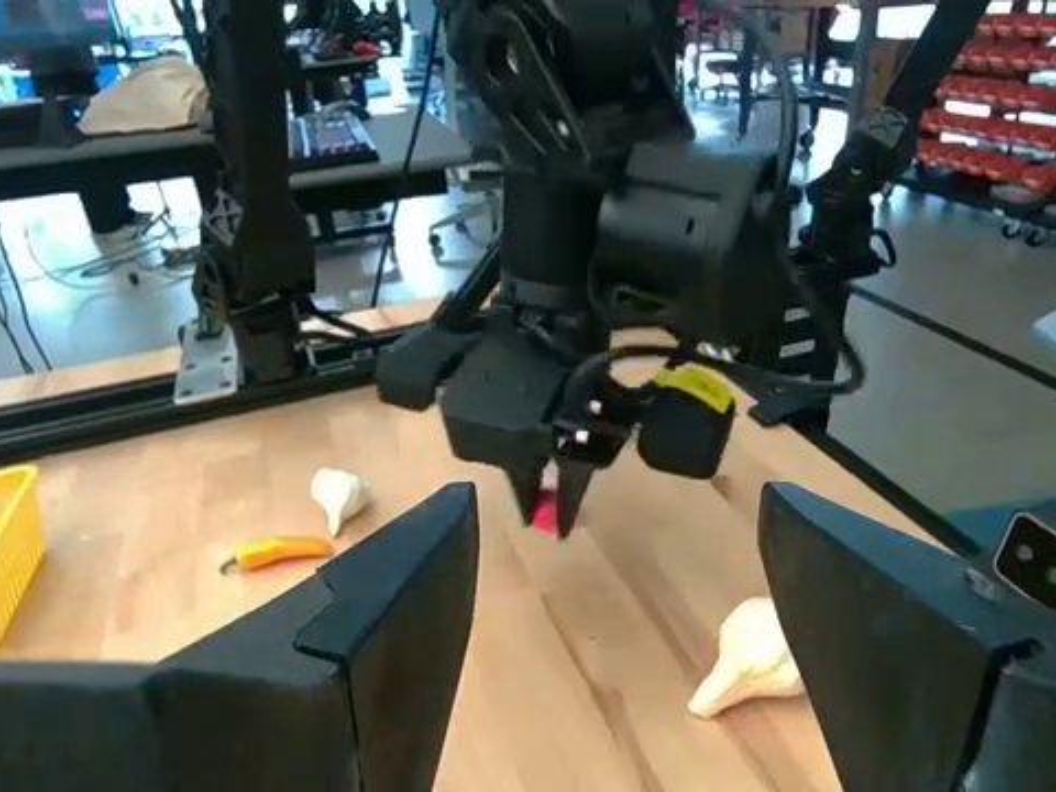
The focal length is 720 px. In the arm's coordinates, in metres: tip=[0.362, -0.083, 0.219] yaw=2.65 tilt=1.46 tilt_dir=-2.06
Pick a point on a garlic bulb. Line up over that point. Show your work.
Garlic bulb: pixel (755, 672)
Spot straight below the gripper: below the image
Error right in the image ≈ 0.064 m
Error up in the image ≈ 0.142 m
Image right, in the arm's axes = (cos(yaw), sin(yaw)) = (cos(2.65), sin(2.65)) = (-0.882, 0.472)
Image up, in the arm's axes = (-sin(yaw), cos(yaw)) = (-0.472, -0.882)
Move = error right * image right + error up * image up = 0.064 * (-0.882, 0.472) + 0.142 * (-0.472, -0.882) = (-0.123, -0.095) m
New position = tip + move = (0.362, -0.083) + (-0.123, -0.095) = (0.239, -0.178) m
Length of the move = sqrt((-0.123)^2 + (-0.095)^2) = 0.155 m
Lined up already (within 0.02 m)? 0.155 >= 0.02, so no
